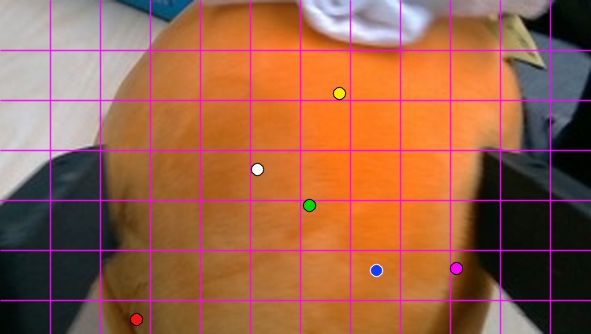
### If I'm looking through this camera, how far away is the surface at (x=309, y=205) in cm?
7.7

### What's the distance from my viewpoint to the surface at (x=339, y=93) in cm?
9.3

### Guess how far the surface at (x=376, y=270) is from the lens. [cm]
7.9

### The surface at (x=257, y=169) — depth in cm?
7.9

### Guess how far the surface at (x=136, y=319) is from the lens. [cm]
8.8

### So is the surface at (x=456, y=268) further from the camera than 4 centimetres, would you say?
yes

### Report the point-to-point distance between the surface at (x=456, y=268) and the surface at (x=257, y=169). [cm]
3.9

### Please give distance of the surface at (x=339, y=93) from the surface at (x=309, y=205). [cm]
2.7

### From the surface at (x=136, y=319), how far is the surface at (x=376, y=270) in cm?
4.6

